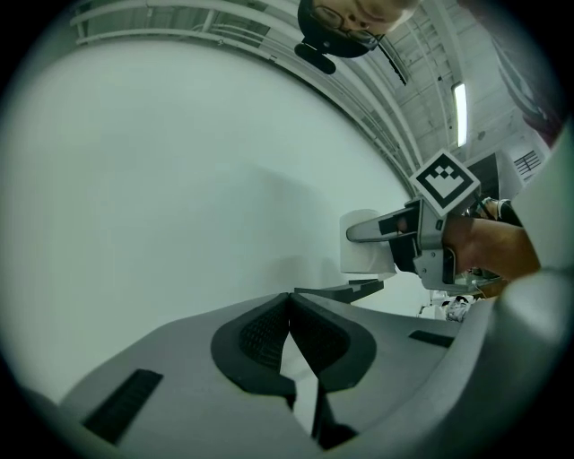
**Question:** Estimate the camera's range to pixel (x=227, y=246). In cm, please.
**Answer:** Around 20.6 centimetres.

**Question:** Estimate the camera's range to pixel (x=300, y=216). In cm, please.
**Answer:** Around 31.0 centimetres.

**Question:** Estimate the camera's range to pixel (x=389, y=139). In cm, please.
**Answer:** Around 138.6 centimetres.

